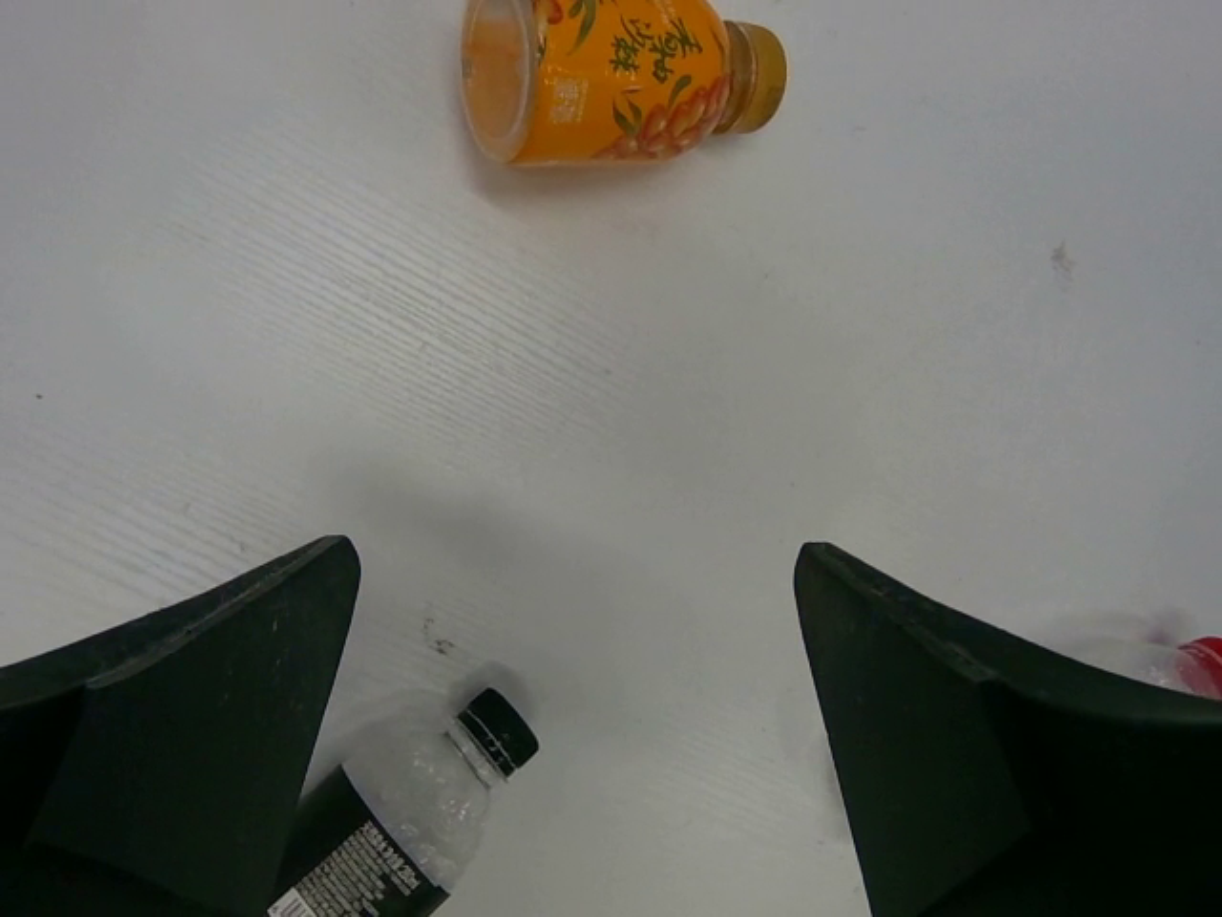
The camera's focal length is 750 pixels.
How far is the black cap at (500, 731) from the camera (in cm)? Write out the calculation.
Actual span ≈ 3.1 cm
Opposite edges: (473, 699), (525, 760)
Span in pixels = sqrt((525 - 473)^2 + (760 - 699)^2) = 80 px
Distance from the camera = focal length * actual span / span in pixels = 750 * 3.1 / 80 = 29.1 cm
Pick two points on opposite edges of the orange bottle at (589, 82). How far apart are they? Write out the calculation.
Actual span ≈ 12.1 cm
Opposite edges: (463, 82), (785, 82)
Span in pixels = 785 - 463 = 322 px
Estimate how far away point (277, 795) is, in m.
0.116
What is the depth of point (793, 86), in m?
0.324
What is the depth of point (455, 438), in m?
0.294
